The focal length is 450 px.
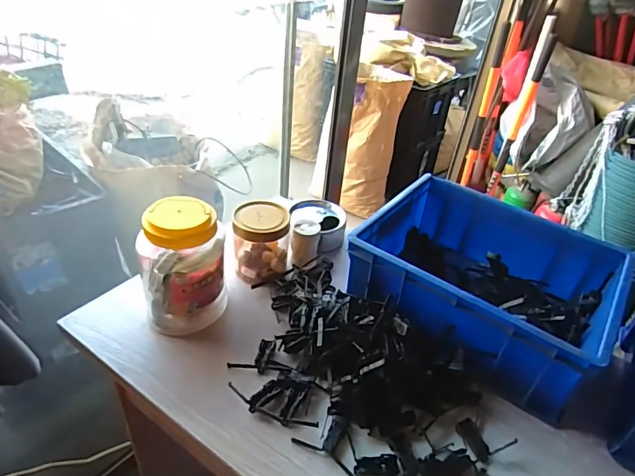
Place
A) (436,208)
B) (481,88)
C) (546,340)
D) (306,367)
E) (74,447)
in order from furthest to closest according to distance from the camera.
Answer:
1. (481,88)
2. (74,447)
3. (436,208)
4. (306,367)
5. (546,340)

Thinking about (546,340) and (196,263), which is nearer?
(546,340)

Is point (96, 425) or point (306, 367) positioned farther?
point (96, 425)

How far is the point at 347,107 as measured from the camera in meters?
1.16

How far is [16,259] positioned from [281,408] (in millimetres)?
860

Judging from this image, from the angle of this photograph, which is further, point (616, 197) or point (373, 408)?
point (616, 197)

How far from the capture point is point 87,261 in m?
1.20

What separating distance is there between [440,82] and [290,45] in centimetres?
133.5

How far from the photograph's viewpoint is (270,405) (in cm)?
53.0

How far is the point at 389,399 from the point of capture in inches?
20.45

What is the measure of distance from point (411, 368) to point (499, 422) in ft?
0.40

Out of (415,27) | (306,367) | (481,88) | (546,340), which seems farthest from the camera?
(415,27)

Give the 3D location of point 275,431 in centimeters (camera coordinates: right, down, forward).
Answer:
(-4.7, 22.2, 50.8)

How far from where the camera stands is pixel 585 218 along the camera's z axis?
5.020 feet

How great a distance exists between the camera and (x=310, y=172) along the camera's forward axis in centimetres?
265.0

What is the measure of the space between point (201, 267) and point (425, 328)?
301 mm

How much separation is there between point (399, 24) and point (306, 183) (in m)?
1.06

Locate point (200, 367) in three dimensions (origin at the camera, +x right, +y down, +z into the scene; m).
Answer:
(-0.150, 0.168, 0.579)

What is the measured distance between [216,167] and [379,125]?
3.204 ft

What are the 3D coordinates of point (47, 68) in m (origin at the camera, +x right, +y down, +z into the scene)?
(-0.525, -0.330, 0.902)

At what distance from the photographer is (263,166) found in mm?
2706

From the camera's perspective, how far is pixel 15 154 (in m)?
1.02

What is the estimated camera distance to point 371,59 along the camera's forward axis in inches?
83.29
